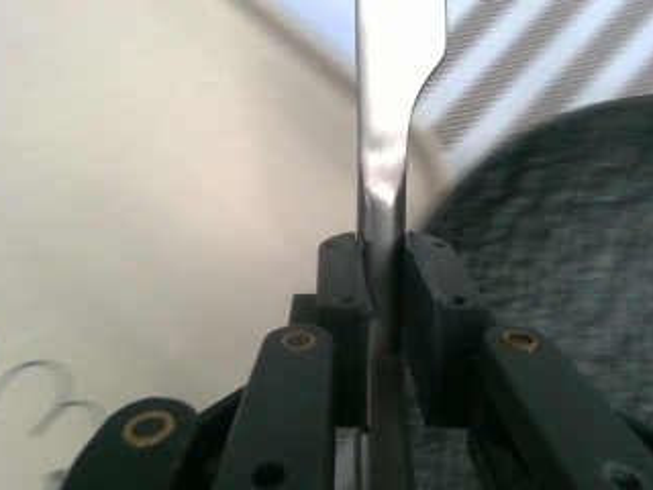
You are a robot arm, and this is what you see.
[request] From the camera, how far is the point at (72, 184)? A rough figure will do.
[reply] Roughly 187mm
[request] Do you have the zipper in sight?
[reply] No
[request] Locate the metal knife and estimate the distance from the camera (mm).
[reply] (388, 123), 97mm
